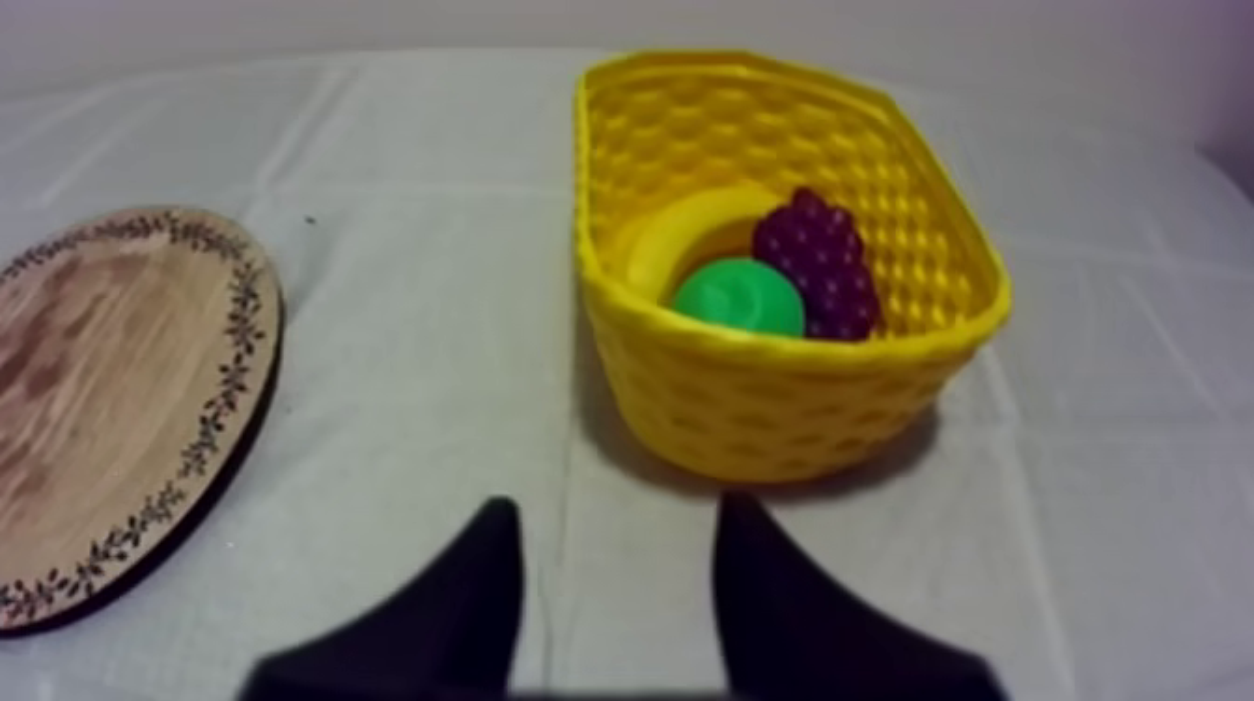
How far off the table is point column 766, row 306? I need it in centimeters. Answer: 5.5 cm
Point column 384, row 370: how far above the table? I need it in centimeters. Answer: 0.0 cm
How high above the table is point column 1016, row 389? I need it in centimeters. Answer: 0.0 cm
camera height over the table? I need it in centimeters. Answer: 26.7 cm
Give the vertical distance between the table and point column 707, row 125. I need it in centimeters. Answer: 6.0 cm
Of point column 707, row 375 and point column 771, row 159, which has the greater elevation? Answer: Point column 707, row 375
